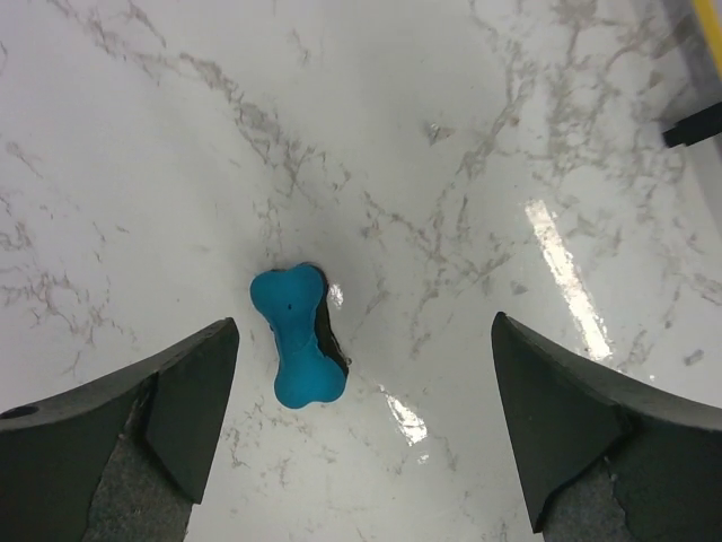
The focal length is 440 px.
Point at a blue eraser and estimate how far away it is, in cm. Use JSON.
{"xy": [289, 298], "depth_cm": 21.6}
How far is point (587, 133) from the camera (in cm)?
22.9
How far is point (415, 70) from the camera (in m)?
0.23
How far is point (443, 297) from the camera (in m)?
0.24
